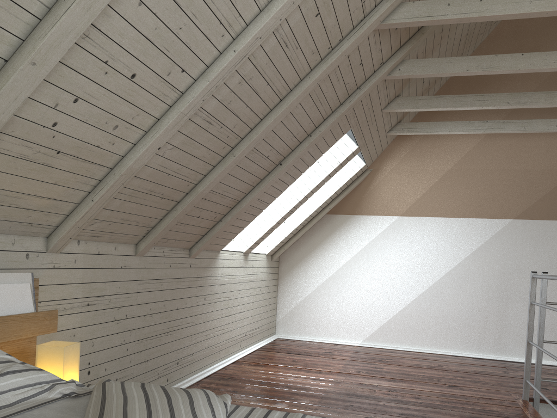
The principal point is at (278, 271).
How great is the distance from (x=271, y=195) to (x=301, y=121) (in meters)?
0.75

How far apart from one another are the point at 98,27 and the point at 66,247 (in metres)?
0.96

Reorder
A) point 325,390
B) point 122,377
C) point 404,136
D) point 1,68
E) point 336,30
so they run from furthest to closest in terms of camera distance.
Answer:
point 404,136 > point 325,390 > point 122,377 > point 336,30 > point 1,68

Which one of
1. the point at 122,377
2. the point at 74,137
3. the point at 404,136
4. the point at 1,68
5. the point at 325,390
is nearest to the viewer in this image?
the point at 1,68

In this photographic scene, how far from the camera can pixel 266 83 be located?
195 centimetres

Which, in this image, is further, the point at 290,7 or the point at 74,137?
the point at 290,7

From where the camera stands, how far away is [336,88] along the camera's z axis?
97.1 inches

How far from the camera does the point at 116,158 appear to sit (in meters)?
1.68

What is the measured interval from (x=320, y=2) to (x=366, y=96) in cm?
118

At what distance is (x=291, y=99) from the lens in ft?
7.05

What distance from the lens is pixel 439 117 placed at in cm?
399

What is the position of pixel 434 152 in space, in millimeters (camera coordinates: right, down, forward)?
(1363, -1036, 4183)

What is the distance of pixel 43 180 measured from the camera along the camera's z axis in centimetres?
151

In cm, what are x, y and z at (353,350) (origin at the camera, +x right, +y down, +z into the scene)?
(70, 74, 445)

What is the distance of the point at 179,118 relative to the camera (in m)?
1.66

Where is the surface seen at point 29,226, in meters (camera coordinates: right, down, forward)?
(-0.86, -0.16, 1.65)

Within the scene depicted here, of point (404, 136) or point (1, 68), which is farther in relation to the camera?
point (404, 136)

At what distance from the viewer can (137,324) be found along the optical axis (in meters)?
2.42

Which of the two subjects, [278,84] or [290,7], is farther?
[278,84]

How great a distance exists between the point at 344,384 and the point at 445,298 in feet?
5.96

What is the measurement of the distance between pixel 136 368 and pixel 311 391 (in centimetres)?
112

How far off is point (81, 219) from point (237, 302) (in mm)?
2144

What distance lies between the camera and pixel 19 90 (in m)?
1.13
